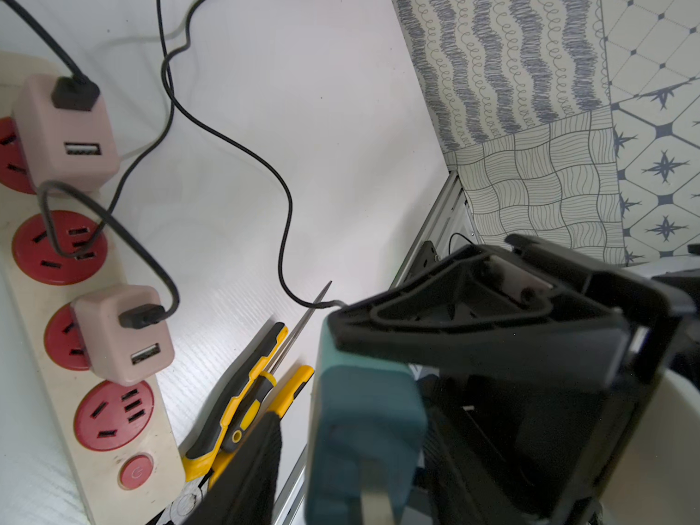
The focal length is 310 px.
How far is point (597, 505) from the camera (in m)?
0.10
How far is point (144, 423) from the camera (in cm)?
18.0
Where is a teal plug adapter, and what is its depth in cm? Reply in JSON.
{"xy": [362, 412], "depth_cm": 7.3}
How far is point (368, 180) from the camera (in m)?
0.41
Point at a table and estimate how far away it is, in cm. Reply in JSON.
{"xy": [348, 100], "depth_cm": 38.8}
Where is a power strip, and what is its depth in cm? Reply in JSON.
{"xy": [34, 296], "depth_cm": 15.1}
